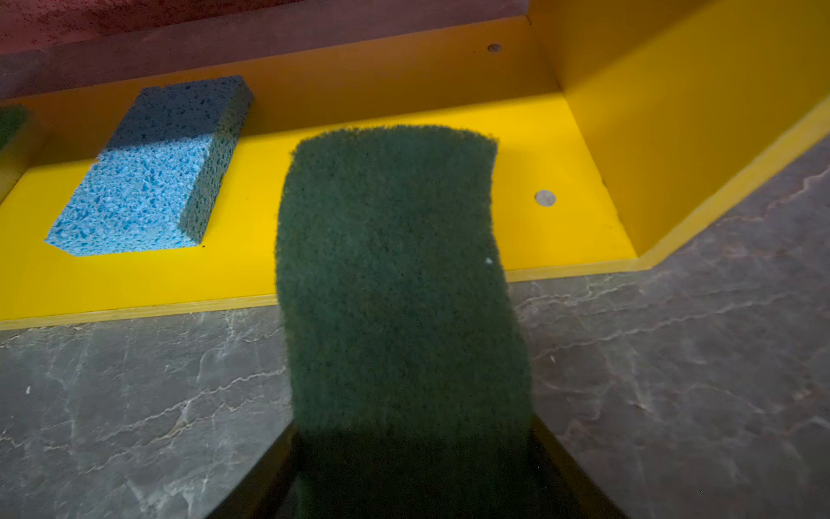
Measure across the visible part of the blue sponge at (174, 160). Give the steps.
Physical span ≈ 12.5 cm
Opposite edges: (113, 253), (229, 77)
Span in the image = √((229 − 113)² + (253 − 77)²) = 211 px
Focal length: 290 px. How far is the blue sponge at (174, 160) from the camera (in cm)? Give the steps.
Depth = focal length × physical span / span in the image = 290 × 12.5 / 211 = 17.2 cm
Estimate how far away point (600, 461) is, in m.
0.107
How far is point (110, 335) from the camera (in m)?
0.153
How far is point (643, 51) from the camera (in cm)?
11.5
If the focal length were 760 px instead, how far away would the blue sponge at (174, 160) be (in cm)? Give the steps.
Depth = focal length × physical span / span in the image = 760 × 12.5 / 211 = 45.0 cm
